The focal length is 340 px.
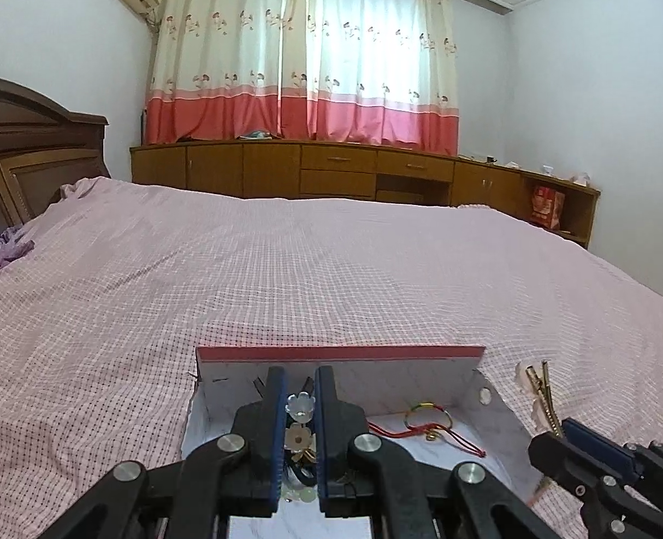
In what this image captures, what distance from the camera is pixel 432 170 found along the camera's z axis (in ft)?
7.19

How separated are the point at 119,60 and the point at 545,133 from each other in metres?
2.90

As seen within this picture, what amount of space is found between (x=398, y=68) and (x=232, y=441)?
273.8 centimetres

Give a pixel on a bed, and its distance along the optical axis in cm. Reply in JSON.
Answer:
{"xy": [303, 275], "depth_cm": 59.1}

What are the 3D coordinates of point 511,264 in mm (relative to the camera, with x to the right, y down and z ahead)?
(439, -19, 734)

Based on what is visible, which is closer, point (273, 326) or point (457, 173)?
point (273, 326)

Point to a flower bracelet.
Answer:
(300, 421)

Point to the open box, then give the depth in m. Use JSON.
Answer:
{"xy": [463, 444], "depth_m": 0.265}

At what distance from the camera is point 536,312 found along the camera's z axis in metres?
0.51

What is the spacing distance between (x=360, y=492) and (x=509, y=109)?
3107 mm

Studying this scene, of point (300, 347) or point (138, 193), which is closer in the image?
point (300, 347)

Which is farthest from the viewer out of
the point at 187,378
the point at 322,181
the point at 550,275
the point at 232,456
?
the point at 322,181

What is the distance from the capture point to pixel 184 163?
6.473ft

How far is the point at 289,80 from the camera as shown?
6.874 feet

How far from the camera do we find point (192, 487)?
2.19 inches

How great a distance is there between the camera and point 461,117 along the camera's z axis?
235.1 centimetres

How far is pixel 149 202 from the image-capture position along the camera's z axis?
0.95 m

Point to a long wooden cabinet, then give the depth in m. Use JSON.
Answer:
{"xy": [359, 170], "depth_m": 2.145}

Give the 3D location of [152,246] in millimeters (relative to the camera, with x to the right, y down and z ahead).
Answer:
(-397, -58, 670)

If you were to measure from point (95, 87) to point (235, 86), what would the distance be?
1013 millimetres

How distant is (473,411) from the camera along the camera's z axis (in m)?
0.30
